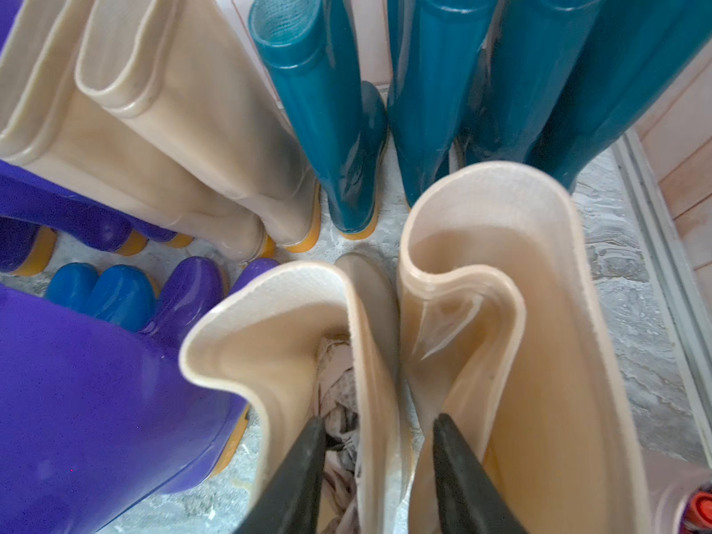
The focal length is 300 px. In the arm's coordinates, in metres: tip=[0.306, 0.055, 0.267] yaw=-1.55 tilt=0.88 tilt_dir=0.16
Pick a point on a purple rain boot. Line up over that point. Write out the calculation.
Purple rain boot: at (97, 429)
Where the gripper would land: (383, 433)
Error right in the picture ~ -0.199 m
Error up in the picture ~ -0.009 m
Picture right, in the arm's axes = (cos(yaw), sin(yaw)) = (cos(-1.55), sin(-1.55)) = (0.021, -1.000)
Picture up, in the arm's axes = (-sin(yaw), cos(yaw)) = (1.000, 0.021)
Move = error right * picture right + error up * picture up = -0.199 * (0.021, -1.000) + (-0.009) * (1.000, 0.021) = (-0.013, 0.199) m
New position = tip + move = (0.306, 0.055) + (-0.013, 0.199) = (0.293, 0.254) m
Length of the move = sqrt((-0.013)**2 + 0.199**2) = 0.199 m
Already lined up (within 0.02 m)? 0.199 >= 0.02, so no
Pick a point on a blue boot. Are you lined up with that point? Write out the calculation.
Blue boot: at (301, 32)
Where the gripper would land: (383, 433)
Error right in the picture ~ -0.042 m
Error up in the picture ~ 0.176 m
Picture right, in the arm's axes = (cos(yaw), sin(yaw)) = (cos(-1.55), sin(-1.55)) = (0.021, -1.000)
Picture up, in the arm's axes = (-sin(yaw), cos(yaw)) = (1.000, 0.021)
Move = error right * picture right + error up * picture up = -0.042 * (0.021, -1.000) + 0.176 * (1.000, 0.021) = (0.175, 0.046) m
New position = tip + move = (0.306, 0.055) + (0.175, 0.046) = (0.481, 0.101) m
Length of the move = sqrt(0.175**2 + 0.046**2) = 0.181 m
Lined up (within 0.02 m)? 0.181 >= 0.02, so no
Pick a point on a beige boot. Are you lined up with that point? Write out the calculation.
Beige boot: at (38, 125)
Where the gripper would land: (383, 433)
Error right in the picture ~ -0.208 m
Error up in the picture ~ 0.147 m
Picture right, in the arm's axes = (cos(yaw), sin(yaw)) = (cos(-1.55), sin(-1.55)) = (0.021, -1.000)
Picture up, in the arm's axes = (-sin(yaw), cos(yaw)) = (1.000, 0.021)
Move = error right * picture right + error up * picture up = -0.208 * (0.021, -1.000) + 0.147 * (1.000, 0.021) = (0.143, 0.211) m
New position = tip + move = (0.306, 0.055) + (0.143, 0.211) = (0.449, 0.266) m
Length of the move = sqrt(0.143**2 + 0.211**2) = 0.255 m
Lined up (within 0.02 m)? 0.255 >= 0.02, so no
